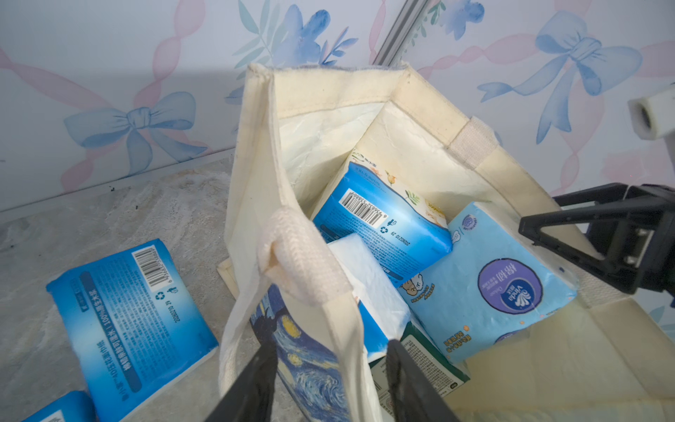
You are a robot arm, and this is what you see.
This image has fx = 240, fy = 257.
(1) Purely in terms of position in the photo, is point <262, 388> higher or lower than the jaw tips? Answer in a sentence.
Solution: Point <262, 388> is lower in the photo.
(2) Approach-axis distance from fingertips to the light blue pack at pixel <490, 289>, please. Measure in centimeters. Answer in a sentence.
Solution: Along the gripper's pointing direction, the light blue pack at pixel <490, 289> lies ahead of the fingertips by 10.2 cm.
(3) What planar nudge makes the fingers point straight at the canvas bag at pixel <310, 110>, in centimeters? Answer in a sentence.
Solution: Pointing the fingers straight at the canvas bag calls for a shift of 1.4 cm to the left and 7.5 cm up.
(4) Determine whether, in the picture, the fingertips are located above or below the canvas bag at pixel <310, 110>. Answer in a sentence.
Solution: The fingertips appear below the canvas bag at pixel <310, 110> in the picture.
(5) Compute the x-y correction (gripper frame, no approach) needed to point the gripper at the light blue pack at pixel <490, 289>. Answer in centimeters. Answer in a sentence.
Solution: Aligning the claw with the light blue pack at pixel <490, 289> in the end effector's frame takes 14.5 cm to the right and 6.7 cm down.
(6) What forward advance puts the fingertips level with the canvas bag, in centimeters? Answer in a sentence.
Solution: The forward distance from the fingertips along the tool axis to the canvas bag is 10.3 cm.
